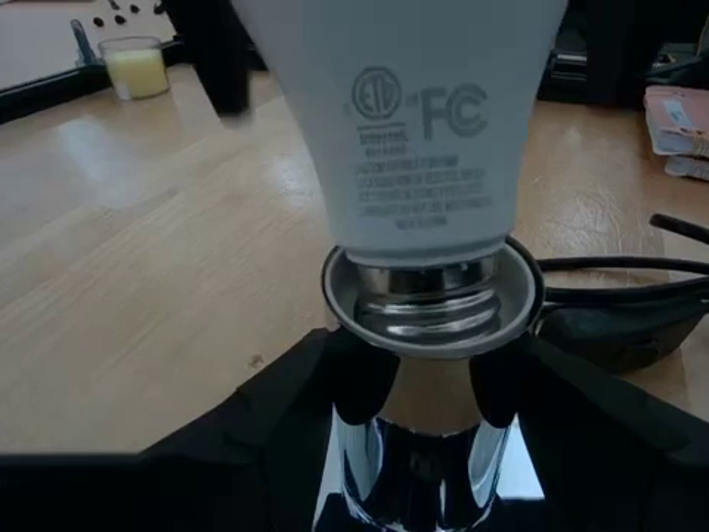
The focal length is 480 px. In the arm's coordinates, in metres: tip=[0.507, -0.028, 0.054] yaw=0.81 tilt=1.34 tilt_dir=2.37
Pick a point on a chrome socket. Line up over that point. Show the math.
Chrome socket: at (409, 473)
Spot straight below the gripper: (404, 487)
Gap right in the image ≈ -0.003 m
Gap up in the image ≈ -0.022 m (as if seen from straight overhead; perspective puts the point's pixel above the landing spot)
Image right, in the arm's axes = (cos(yaw), sin(yaw)) = (cos(0.81), sin(0.81)) = (0.689, 0.724)
Image up, in the arm's axes = (-sin(yaw), cos(yaw)) = (-0.724, 0.689)
Move = gap right × image right + gap up × image up = -0.003 × (0.689, 0.724) + (-0.022) × (-0.724, 0.689) = (0.014, -0.017) m
Goal = tip + move = (0.507, -0.028) + (0.014, -0.017) = (0.521, -0.045) m
Length of the move = √(0.014² + (-0.017)²) = 0.022 m
Lined up before the move (within 0.02 m)? 0.022 ≥ 0.02, so no
